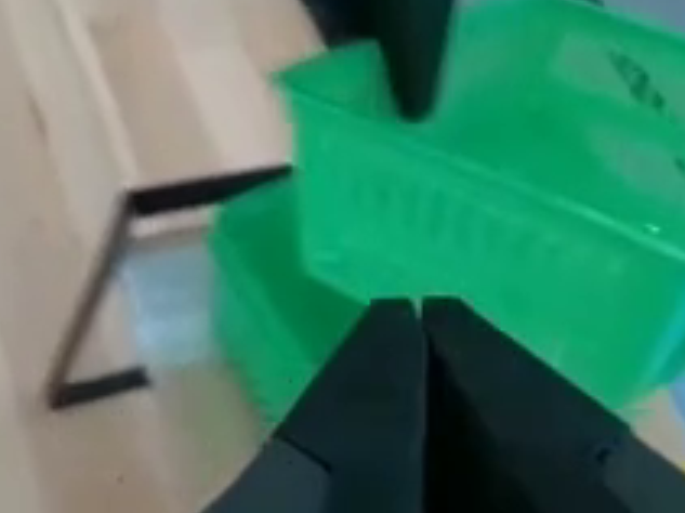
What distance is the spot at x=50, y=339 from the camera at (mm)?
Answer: 503 millimeters
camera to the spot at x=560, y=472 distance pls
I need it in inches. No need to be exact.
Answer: 3 inches
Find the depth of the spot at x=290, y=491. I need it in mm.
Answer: 68 millimeters
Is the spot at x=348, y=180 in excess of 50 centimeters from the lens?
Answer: Nope
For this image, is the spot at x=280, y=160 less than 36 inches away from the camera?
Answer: Yep
